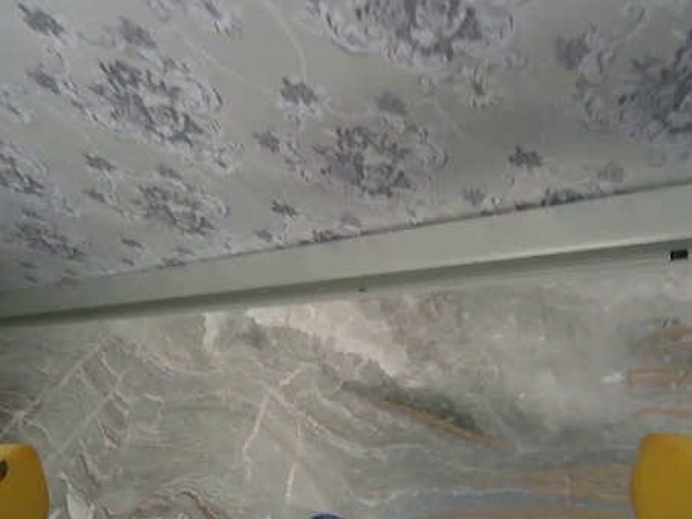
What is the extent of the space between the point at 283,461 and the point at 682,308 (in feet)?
0.510

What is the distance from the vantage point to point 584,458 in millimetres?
183

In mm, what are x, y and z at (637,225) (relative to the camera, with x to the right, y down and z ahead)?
(101, -12, 208)

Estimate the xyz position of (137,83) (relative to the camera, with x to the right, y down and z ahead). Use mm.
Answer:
(-76, -64, 212)

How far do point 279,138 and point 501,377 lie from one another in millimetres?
121

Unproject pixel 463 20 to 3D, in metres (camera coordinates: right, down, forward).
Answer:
(0.033, -0.067, 0.167)

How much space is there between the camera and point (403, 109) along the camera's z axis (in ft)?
0.672

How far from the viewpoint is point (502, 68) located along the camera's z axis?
0.181m

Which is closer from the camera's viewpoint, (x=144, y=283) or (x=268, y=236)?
(x=268, y=236)

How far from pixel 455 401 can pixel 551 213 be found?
3.19 inches

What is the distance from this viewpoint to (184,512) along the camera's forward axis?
26.0 centimetres

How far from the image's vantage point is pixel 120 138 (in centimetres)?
24.8

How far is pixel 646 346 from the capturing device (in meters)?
0.186

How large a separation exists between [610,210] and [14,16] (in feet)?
0.706

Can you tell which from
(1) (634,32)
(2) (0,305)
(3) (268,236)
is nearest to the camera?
(1) (634,32)

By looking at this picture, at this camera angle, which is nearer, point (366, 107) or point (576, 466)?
point (576, 466)

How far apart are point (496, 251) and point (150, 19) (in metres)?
0.150

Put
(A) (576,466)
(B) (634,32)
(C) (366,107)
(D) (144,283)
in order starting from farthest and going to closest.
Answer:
(D) (144,283) > (C) (366,107) > (A) (576,466) > (B) (634,32)

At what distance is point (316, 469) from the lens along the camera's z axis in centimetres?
23.3

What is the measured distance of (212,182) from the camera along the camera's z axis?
270 millimetres

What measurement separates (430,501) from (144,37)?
0.592ft

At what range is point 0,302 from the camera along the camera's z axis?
47.3 centimetres

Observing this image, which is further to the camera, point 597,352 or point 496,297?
point 496,297
